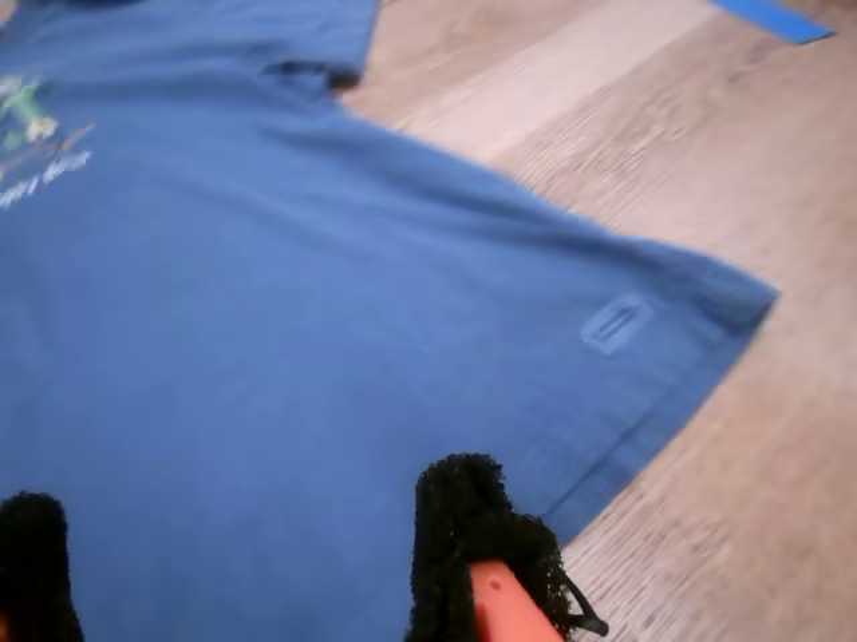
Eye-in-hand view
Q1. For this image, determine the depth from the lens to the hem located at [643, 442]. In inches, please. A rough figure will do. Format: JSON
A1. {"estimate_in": 8}

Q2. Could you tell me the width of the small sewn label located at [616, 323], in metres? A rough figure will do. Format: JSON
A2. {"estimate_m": 0.02}

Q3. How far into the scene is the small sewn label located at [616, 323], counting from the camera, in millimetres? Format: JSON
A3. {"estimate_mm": 219}

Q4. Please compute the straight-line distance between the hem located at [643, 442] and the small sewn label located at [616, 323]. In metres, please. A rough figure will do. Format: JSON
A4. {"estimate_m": 0.06}

